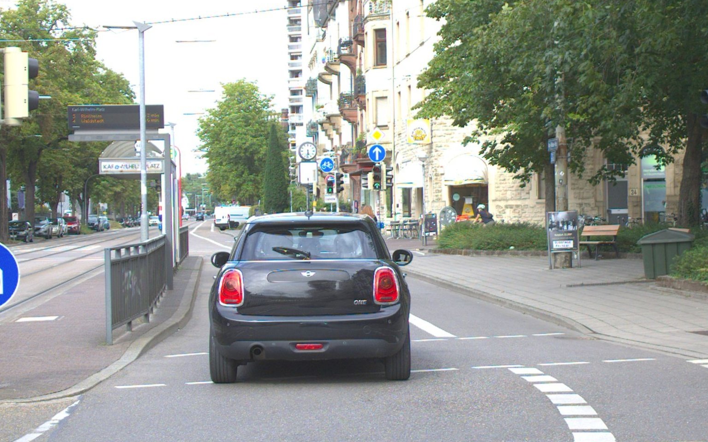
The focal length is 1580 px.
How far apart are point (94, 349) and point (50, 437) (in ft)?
19.4

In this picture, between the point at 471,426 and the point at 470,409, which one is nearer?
the point at 471,426

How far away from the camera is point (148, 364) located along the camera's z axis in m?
15.4

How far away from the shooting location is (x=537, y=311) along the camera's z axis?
2398cm

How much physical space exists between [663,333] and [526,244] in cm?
2468

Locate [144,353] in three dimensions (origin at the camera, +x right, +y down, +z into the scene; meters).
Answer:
(-2.15, 1.36, 16.23)

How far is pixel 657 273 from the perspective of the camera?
100 ft

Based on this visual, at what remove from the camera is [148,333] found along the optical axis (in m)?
17.8

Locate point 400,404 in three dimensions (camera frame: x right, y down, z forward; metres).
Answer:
(0.35, 1.38, 11.94)

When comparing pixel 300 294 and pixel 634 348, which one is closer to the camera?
pixel 300 294

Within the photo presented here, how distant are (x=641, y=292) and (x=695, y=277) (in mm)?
862

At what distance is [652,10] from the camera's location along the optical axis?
24509mm

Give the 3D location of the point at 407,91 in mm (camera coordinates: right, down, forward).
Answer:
(2716, -6481, 79893)

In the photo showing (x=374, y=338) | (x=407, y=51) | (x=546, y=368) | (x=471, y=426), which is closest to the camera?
(x=471, y=426)

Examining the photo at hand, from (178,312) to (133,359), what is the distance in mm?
5275

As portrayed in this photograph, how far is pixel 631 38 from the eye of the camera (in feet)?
81.9

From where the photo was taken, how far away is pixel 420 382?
42.1ft

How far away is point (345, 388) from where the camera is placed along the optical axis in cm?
1301

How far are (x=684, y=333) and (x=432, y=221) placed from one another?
160 ft

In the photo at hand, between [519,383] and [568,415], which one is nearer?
[568,415]

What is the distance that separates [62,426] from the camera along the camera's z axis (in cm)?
1099

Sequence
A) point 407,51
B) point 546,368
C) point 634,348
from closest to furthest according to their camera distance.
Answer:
point 546,368, point 634,348, point 407,51

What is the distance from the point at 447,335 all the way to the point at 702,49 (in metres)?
10.8
